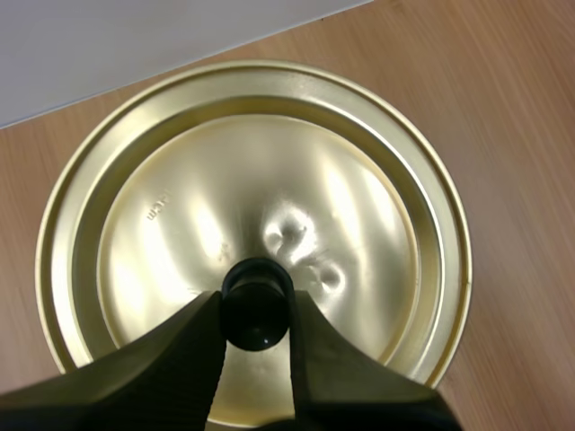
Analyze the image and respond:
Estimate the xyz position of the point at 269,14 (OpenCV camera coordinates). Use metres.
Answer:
(-0.021, -0.167, 0.289)

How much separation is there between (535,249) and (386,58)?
0.683ft

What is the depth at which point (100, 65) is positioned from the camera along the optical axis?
0.287m

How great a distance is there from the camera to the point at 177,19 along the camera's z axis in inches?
11.34

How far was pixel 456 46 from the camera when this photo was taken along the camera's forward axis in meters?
0.313

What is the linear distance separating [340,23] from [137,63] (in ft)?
0.592

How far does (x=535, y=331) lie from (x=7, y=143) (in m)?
0.469

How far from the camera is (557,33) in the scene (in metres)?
0.318

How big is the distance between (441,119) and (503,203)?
3.51 inches

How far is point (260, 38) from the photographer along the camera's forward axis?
0.306 m

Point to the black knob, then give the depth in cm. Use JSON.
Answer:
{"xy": [256, 301], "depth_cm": 12.0}

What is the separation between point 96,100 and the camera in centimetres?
30.0

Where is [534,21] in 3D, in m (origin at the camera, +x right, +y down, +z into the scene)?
(0.221, -0.178, 0.318)

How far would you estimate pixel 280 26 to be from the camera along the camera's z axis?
0.302m

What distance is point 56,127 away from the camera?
29.7cm
